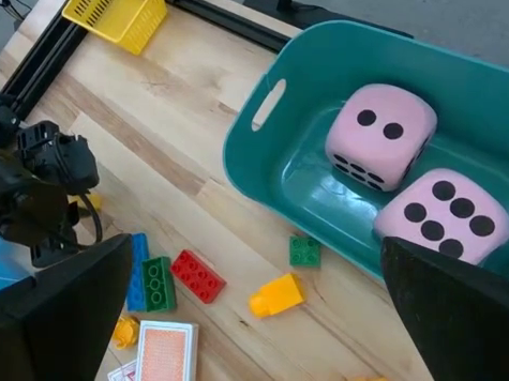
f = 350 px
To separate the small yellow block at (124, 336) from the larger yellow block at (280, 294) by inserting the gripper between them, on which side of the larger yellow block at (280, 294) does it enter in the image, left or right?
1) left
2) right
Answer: 1)
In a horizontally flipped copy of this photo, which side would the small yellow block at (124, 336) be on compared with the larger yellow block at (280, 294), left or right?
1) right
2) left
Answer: 1)
